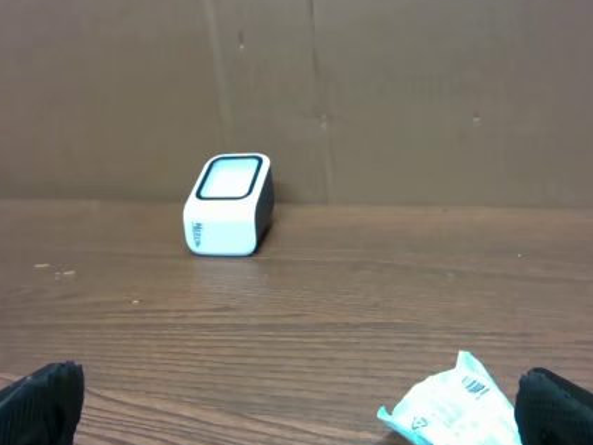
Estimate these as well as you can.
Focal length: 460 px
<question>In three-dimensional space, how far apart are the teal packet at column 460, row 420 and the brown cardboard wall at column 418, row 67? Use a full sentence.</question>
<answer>The straight-line distance between the teal packet at column 460, row 420 and the brown cardboard wall at column 418, row 67 is 43.2 cm.</answer>
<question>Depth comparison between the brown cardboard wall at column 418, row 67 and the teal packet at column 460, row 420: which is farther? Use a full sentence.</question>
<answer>Between the brown cardboard wall at column 418, row 67 and the teal packet at column 460, row 420, the one lying at greater depth is the brown cardboard wall.</answer>
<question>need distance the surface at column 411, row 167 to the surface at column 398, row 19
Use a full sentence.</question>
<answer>In the real scene, the surface at column 411, row 167 and the surface at column 398, row 19 are separated by 18.8 cm, point to point.</answer>
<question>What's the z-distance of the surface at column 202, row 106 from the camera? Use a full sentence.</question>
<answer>The range from the camera to the surface at column 202, row 106 is 67.6 cm.</answer>
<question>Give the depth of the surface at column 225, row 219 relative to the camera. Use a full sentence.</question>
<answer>The estimated depth of the surface at column 225, row 219 from the camera is 53.9 cm.</answer>
